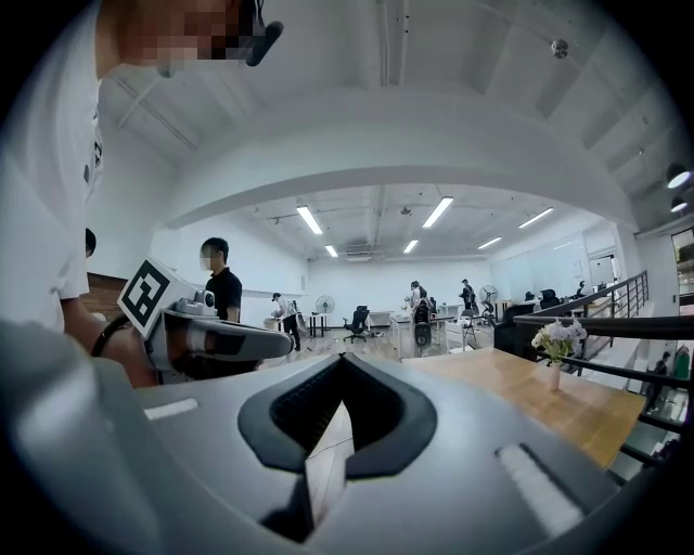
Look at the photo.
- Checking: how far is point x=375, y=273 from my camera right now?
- Approximately 561.8 centimetres.
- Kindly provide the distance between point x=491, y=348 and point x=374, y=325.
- They're about 474.5 centimetres apart.
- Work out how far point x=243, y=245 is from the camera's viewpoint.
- Depth: 313.1 centimetres.
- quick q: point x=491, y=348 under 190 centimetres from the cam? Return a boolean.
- True
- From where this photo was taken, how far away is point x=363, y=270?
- Looks like 568.3 centimetres.
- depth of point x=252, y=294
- That's 341.3 centimetres.
